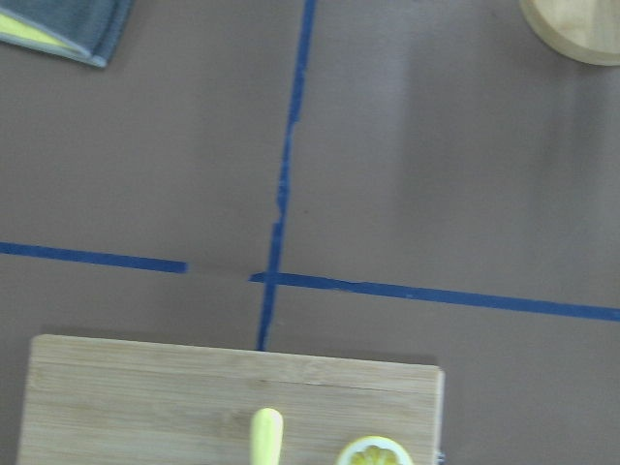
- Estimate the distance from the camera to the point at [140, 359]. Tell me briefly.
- Depth: 14.1 inches.
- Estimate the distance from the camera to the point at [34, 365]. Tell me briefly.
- Depth: 14.3 inches.
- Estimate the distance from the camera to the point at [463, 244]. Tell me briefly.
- Depth: 14.3 inches.
